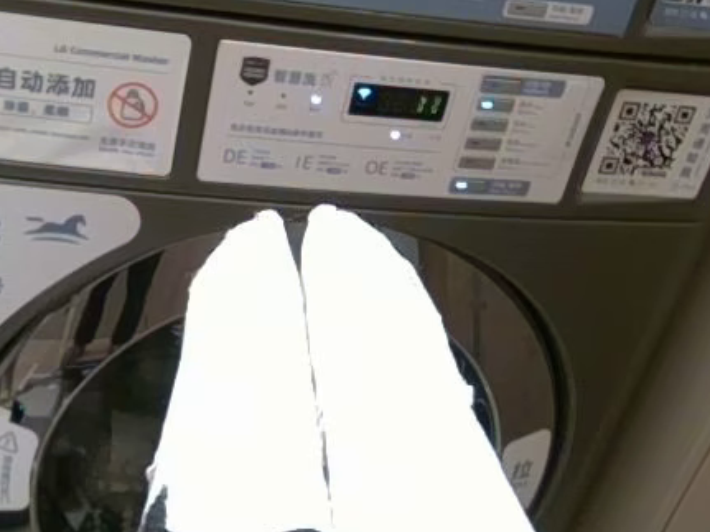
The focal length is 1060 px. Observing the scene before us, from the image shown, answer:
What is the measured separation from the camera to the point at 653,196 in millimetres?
846

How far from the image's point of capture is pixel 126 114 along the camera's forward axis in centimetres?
69.3

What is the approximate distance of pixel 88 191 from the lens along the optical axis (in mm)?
719

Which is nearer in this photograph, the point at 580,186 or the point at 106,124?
the point at 106,124

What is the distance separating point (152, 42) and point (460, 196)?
0.25 meters

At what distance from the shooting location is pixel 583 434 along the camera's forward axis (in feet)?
3.25

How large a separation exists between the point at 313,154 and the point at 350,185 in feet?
0.12

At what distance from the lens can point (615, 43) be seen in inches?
29.71

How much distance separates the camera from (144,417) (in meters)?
0.84

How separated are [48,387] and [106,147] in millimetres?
217

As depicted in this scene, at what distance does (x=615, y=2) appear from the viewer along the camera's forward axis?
28.96 inches

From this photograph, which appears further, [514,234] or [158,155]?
[514,234]

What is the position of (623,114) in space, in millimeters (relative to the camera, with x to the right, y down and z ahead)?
(185, -108, 792)

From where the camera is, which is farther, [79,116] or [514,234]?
[514,234]

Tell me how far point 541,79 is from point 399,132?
10.2cm

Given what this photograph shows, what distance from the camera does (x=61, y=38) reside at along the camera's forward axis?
0.66m

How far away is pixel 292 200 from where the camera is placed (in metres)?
0.74

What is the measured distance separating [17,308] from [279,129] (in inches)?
9.24

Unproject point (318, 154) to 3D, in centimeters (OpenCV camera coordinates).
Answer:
(-2.9, -7.7, 74.1)

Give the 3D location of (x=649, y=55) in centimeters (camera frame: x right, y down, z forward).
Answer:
(19.7, -14.5, 76.9)

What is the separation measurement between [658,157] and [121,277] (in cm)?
40.5
